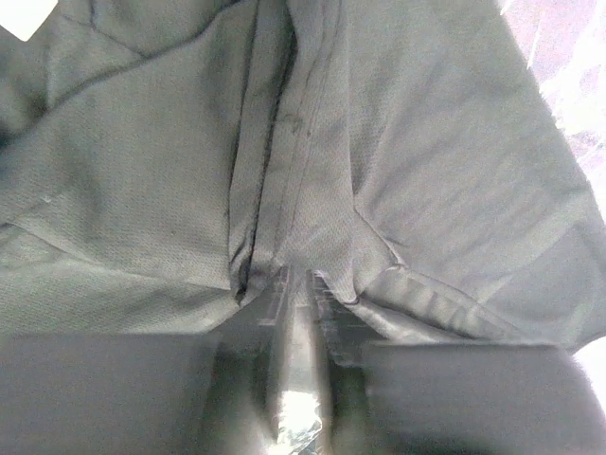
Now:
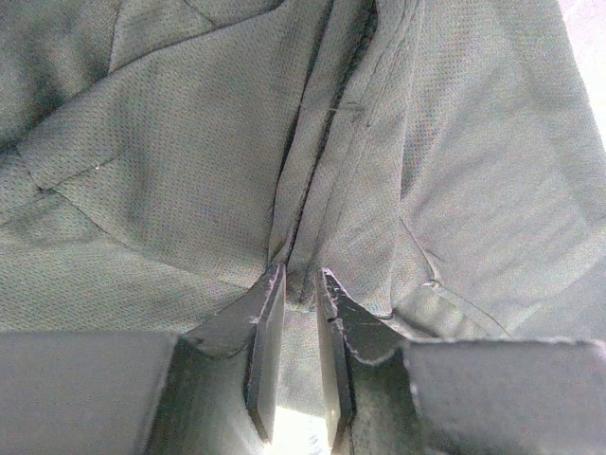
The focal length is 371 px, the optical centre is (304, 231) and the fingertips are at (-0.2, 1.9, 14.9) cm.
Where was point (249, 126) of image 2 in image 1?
[193, 143]
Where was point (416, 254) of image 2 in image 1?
[376, 243]
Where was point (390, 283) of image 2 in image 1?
[352, 272]
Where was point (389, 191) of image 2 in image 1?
[341, 190]
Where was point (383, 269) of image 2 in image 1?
[342, 261]
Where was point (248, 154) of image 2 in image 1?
[196, 169]
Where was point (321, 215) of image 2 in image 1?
[276, 216]
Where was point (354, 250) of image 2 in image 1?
[313, 246]
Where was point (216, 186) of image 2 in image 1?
[170, 200]
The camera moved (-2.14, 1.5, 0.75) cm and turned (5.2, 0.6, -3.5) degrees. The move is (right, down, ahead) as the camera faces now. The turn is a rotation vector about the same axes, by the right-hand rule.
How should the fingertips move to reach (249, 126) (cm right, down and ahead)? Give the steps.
In image 1: (193, 143)
Lens distortion: small
With the camera's turn undone = (193, 143) rotated by (-5.2, -0.6, 3.5) degrees = (195, 171)
Disparity in x = 195 - 249 = -54 px
Pixels from centre = 195 - 304 = -109 px
Depth = (focal length * move right - pixels from centre * move ahead) / disparity = (371 * (-2.14) - (-109) * 0.75) / (-54) = (-793.94 - (-81.75)) / (-54) = -712.19 / (-54) = 13.2 cm
Right of the camera = (x - centre x) * depth / focal length = (249 - 304) * 13.2 / 371 = -2.0 cm
Down from the camera = (y - centre y) * depth / focal length = (126 - 231) * 13.2 / 371 = -3.7 cm
Offset = (right, down, depth) - fingertips = (-2.0, -3.7, 13.2) - (-0.2, 1.9, 14.9) = (-1.8, -5.6, -1.7) cm
Would the fingertips close on that exact spot? no
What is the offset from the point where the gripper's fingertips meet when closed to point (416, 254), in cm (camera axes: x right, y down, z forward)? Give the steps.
In image 1: (376, 243)
Lens distortion: small
With the camera's turn undone = (376, 243) rotated by (-5.2, -0.6, 3.5) degrees = (371, 281)
Disparity in x = 371 - 416 = -45 px
Pixels from centre = 371 - 304 = 67 px
Depth = (focal length * move right - pixels from centre * move ahead) / disparity = (371 * (-2.14) - 67 * 0.75) / (-45) = (-793.94 - 50.25) / (-45) = -844.19 / (-45) = 18.8 cm
Right of the camera = (x - centre x) * depth / focal length = (416 - 304) * 18.8 / 371 = 5.7 cm
Down from the camera = (y - centre y) * depth / focal length = (254 - 231) * 18.8 / 371 = 1.2 cm
Offset = (right, down, depth) - fingertips = (5.7, 1.2, 18.8) - (-0.2, 1.9, 14.9) = (5.9, -0.7, 3.9) cm
Would the fingertips close on that exact spot? no
